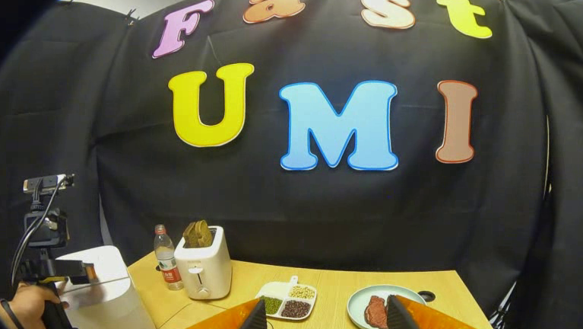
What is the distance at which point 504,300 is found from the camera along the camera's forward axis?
1.745 feet

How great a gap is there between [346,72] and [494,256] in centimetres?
88.7

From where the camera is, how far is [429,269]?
66.4cm

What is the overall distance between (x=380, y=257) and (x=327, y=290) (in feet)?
0.767

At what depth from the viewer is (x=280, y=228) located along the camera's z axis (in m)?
0.776

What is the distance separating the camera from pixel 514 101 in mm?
557

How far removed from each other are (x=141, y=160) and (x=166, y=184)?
0.160 meters

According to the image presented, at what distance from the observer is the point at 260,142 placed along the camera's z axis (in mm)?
773

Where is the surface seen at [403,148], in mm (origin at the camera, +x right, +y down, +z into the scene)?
(333, -62, 675)

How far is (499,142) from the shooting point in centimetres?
58.7

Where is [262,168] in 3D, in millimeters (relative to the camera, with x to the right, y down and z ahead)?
(-93, 14, 777)

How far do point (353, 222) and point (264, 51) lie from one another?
2.349 ft

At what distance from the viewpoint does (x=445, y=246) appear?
0.649 m

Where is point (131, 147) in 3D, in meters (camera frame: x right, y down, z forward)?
(-0.656, -0.106, 0.835)

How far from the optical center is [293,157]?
0.750 meters

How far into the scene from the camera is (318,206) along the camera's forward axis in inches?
29.24

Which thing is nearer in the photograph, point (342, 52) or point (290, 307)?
point (290, 307)

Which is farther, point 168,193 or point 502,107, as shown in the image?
point 168,193

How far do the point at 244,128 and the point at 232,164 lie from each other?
14.2cm

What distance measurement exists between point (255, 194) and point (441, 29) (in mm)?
946
